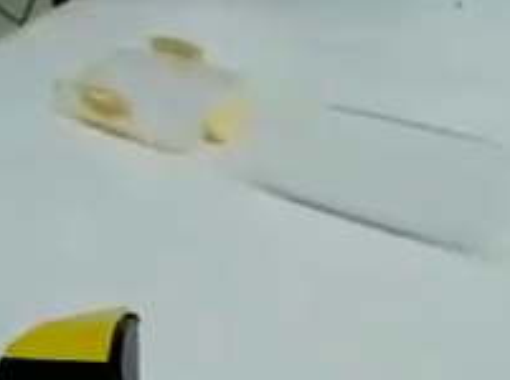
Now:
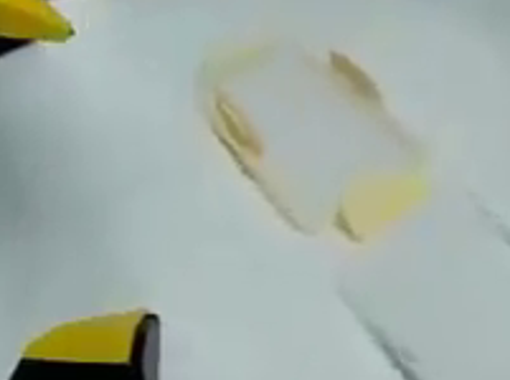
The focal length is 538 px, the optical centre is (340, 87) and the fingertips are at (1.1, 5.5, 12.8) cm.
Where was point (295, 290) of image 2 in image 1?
[194, 186]
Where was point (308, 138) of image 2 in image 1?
[157, 98]
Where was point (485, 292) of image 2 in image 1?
[342, 141]
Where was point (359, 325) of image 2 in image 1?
[253, 188]
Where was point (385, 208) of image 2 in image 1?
[236, 118]
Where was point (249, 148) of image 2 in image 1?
[118, 114]
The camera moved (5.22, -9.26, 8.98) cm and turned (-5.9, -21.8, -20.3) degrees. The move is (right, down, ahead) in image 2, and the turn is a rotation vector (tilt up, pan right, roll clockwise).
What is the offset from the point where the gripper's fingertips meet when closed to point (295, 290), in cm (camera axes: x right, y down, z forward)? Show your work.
Same point in image 1: (194, 186)
Lens distortion: noticeable, but triangulation still works here
Corrected for the turn = (194, 186) rotated by (5.9, 21.8, 20.3) degrees = (384, 109)
Disparity in y = 109 - 290 = -181 px
Pixels from centre = 109 - 87 = 22 px
Depth = (focal length * move down - pixels from centre * move ahead) / disparity = (538 * (-9.26) - 22 * 8.98) / (-181) = (-4981.88 - 197.56) / (-181) = -5179.44 / (-181) = 28.6 cm
Right of the camera ~ -2.5 cm
Down from the camera ~ 11.4 cm
From the fingertips = (right, down, depth) - fingertips = (-2.5, 11.4, 28.6) - (1.1, 5.5, 12.8) = (-3.6, 5.9, 15.8) cm
Between the fingers? no
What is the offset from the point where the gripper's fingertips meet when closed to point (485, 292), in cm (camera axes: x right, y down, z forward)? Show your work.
Same point in image 1: (342, 141)
Lens distortion: too large to triangulate
Depth by eye ~ 27.8 cm
Right of the camera ~ 8.1 cm
Down from the camera ~ 11.5 cm
From the fingertips = (right, down, depth) - fingertips = (8.1, 11.5, 27.8) - (1.1, 5.5, 12.8) = (7.0, 6.0, 15.0) cm
Between the fingers? no
